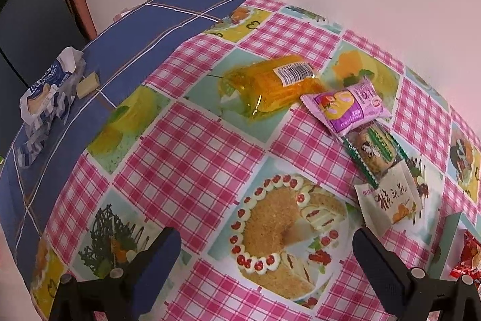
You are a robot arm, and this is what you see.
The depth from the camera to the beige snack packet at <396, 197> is 18.5 centimeters.
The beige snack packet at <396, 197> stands 1.8 centimeters high.
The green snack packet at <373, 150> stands 2.5 centimeters high.
